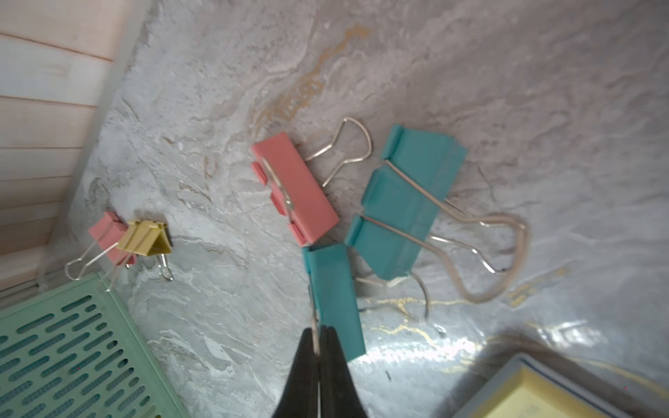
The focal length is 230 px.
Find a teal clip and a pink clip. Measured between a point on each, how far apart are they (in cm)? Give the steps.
Teal clip: pixel (337, 300), depth ≈ 11.2 cm
Pink clip: pixel (295, 188), depth ≈ 11.1 cm
Offset across the image ≈ 5.4 cm
Depth offset = 11.2 - 11.1 = 0.1 cm
Total distance = √(offset across the image² + depth offset²) = √(5.4² + 0.1²) = 5.4 cm
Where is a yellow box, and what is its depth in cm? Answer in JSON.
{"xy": [535, 394], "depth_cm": 8.5}
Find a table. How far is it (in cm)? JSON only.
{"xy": [470, 72], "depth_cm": 8.2}
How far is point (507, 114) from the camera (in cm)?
8.0
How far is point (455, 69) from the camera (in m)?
0.083
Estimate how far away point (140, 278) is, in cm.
25.4
